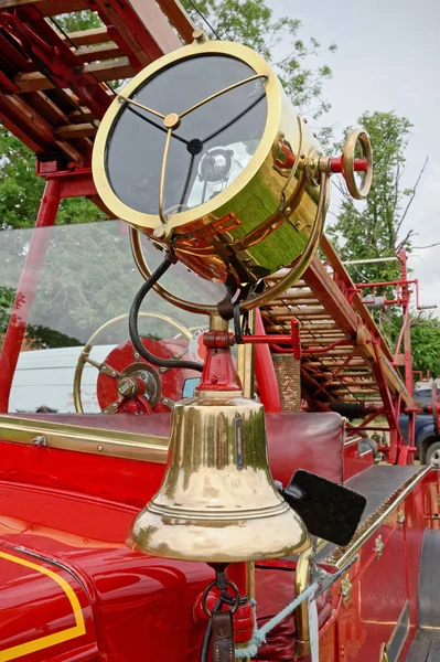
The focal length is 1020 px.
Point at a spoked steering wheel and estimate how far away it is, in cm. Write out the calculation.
Position in the image: (133, 372)
Opposite edges: (73, 393), (186, 351)
Size in the image = √((186 - 73)² + (393 - 351)²) = 121 px
Real size ≈ 32.9 cm
Depth = focal length × real size / size in the image = 1020 × 32.9 / 121 = 277.3 cm
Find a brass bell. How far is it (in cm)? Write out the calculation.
Position in the image: (218, 487)
Opposite edges: (218, 559), (225, 350)
Size in the image = √((225 - 218)² + (559 - 350)²) = 209 px
Real size ≈ 31.8 cm
Depth = focal length × real size / size in the image = 1020 × 31.8 / 209 = 155.2 cm
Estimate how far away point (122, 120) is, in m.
1.727
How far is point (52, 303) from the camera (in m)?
2.725
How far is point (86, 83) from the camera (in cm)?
271.2
